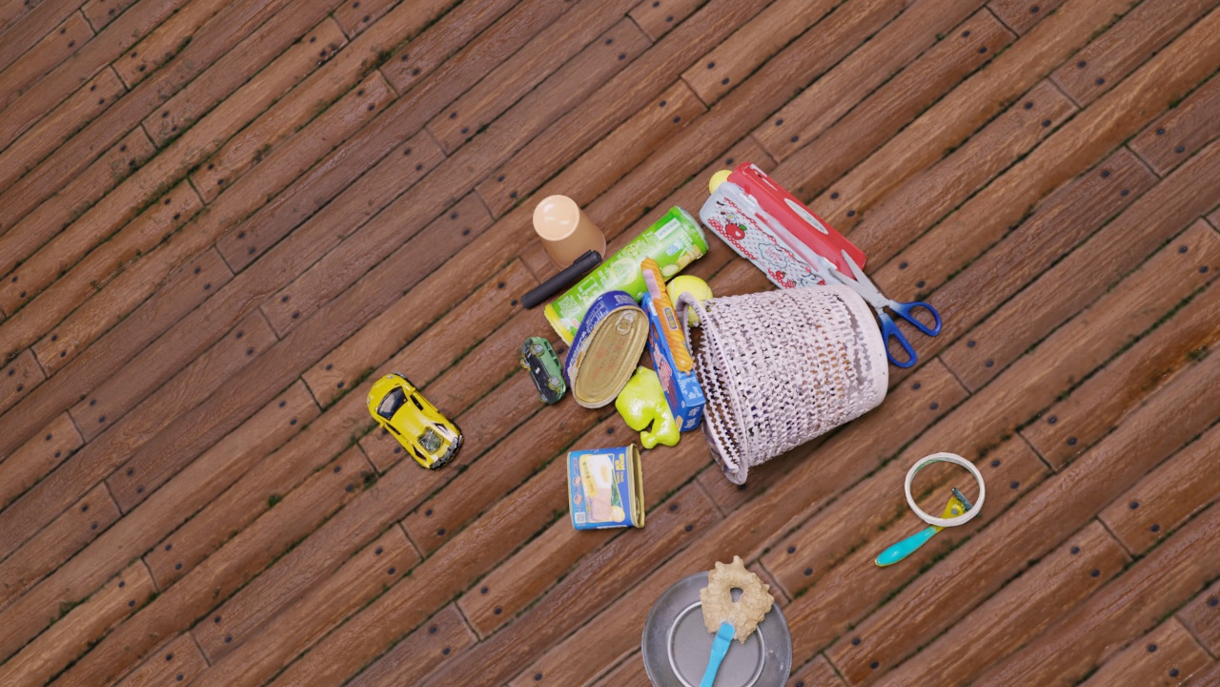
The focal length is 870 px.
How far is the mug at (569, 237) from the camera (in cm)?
111.5
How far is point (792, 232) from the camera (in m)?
1.032
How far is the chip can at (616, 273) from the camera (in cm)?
110.8
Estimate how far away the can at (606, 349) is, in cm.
108.0
